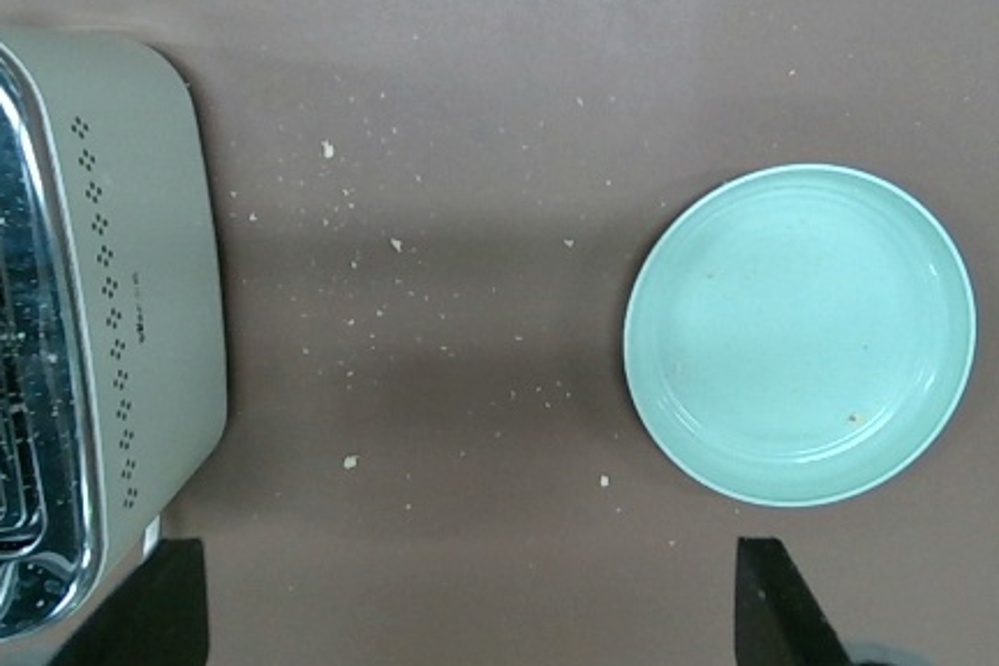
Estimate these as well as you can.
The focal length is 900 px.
Operator: Shift needed to aim at the toaster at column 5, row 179, excluding any forward motion? [mm]
Robot: Left 180 mm, up 62 mm
Operator: What left-right shift would put the TCP in line with the mint-green plate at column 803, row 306? [mm]
Robot: Right 168 mm
Operator: How far is it, along the gripper's heading, from the fingertips to the toaster? [mm]
Robot: About 164 mm
